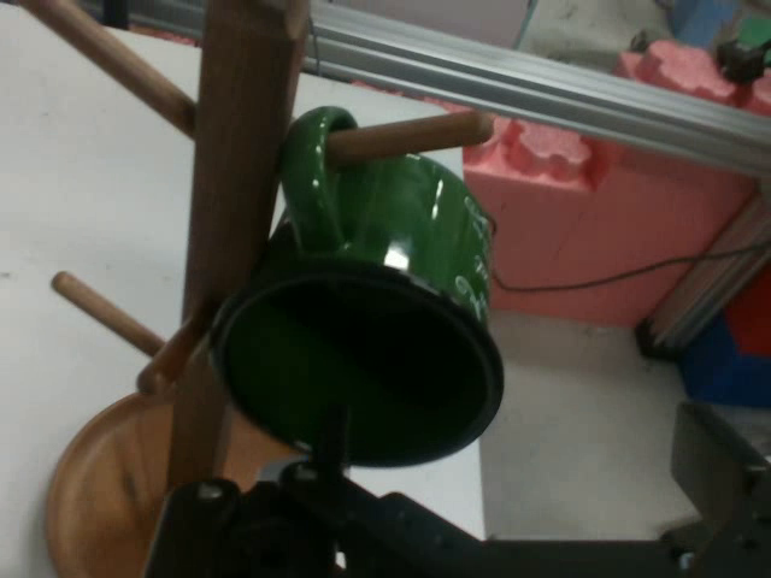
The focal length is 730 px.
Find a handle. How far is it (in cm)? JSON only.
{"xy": [309, 183], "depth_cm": 19.5}
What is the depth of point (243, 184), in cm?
20.8
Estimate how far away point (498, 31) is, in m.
1.20
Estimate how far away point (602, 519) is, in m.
1.25
